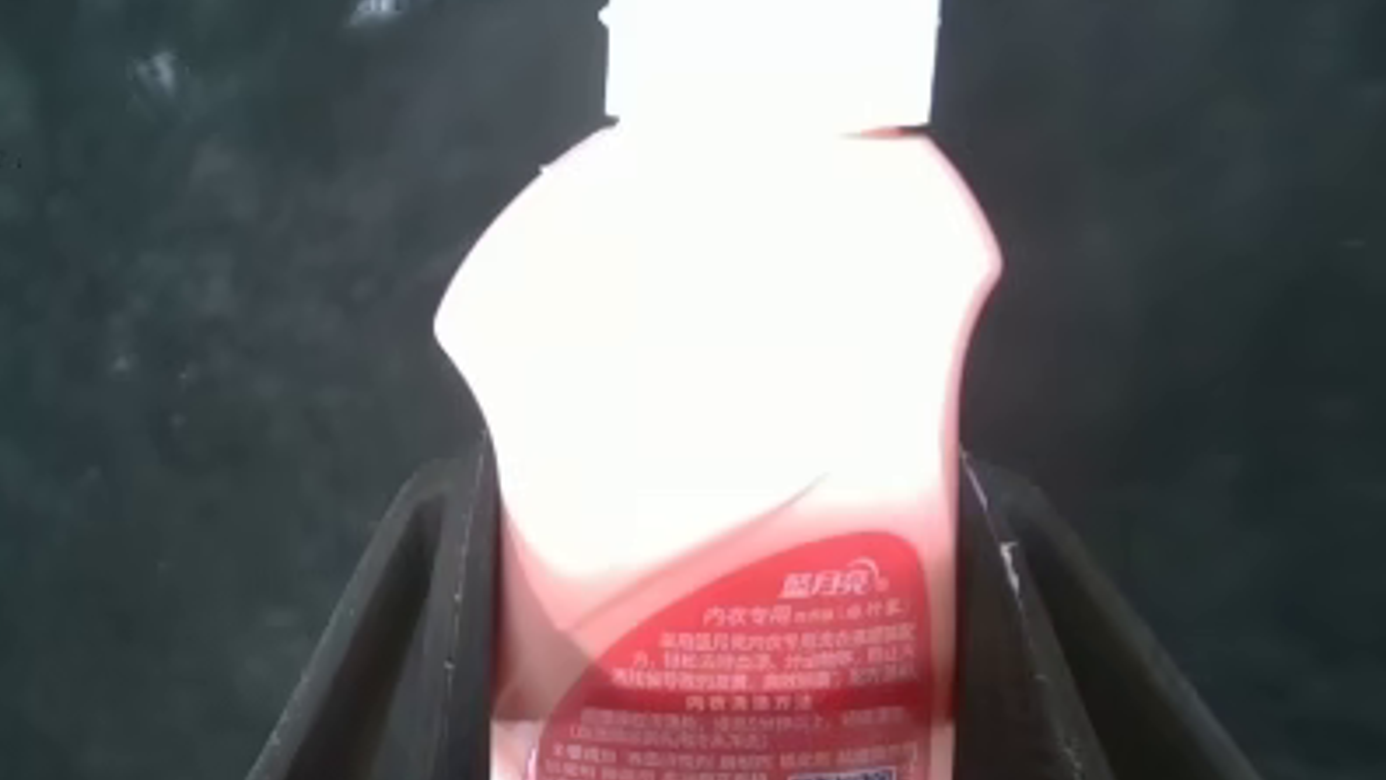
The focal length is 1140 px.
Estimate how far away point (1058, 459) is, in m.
0.130
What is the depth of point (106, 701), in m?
0.141
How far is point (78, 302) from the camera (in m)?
0.123
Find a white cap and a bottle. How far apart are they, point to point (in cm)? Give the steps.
White cap: at (771, 15), depth ≈ 9.3 cm
Bottle: at (712, 302), depth ≈ 9.5 cm
Difference in the image plane ≈ 2.4 cm
Depth difference = 9.5 − 9.3 = 0.2 cm
Straight-line distance = √(difference in the image plane² + depth difference²) = √(2.4² + 0.2²) = 2.4 cm
